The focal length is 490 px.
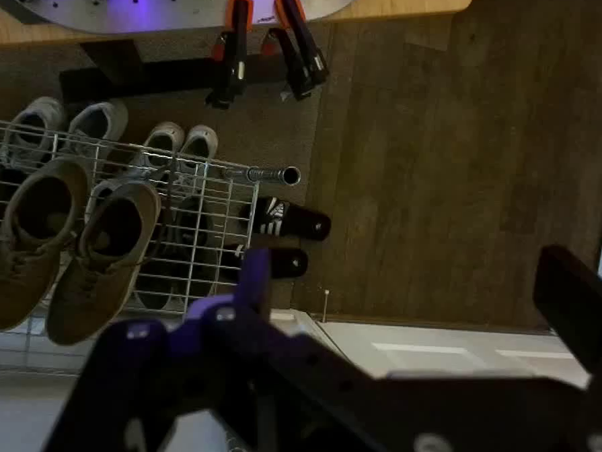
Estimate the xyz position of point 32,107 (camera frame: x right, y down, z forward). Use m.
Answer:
(-0.692, -0.306, 1.292)

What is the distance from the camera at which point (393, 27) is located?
1589mm

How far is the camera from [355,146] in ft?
5.269

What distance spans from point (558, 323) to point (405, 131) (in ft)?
5.101

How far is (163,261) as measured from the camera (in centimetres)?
124.5

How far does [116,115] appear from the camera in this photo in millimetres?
1314

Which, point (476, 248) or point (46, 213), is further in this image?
point (476, 248)

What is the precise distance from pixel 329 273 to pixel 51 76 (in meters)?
1.000

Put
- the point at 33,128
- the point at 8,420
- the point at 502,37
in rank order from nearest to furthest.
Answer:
1. the point at 8,420
2. the point at 33,128
3. the point at 502,37

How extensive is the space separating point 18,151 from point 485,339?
147.8cm

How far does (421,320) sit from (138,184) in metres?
1.191

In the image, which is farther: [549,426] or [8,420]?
[8,420]

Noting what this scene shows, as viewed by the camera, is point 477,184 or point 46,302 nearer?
point 46,302

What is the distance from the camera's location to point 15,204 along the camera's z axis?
0.749 m

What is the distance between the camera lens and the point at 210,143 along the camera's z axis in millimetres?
1434

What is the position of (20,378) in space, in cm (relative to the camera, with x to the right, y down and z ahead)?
(-50.0, 27.2, 89.6)

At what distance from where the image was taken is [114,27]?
553mm

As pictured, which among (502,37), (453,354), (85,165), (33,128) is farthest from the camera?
(502,37)

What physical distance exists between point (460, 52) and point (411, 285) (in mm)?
807

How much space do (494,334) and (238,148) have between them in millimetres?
1084

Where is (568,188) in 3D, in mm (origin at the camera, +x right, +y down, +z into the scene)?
(987, -137, 1799)

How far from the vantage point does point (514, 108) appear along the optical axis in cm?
171.6

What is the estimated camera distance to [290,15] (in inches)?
22.89
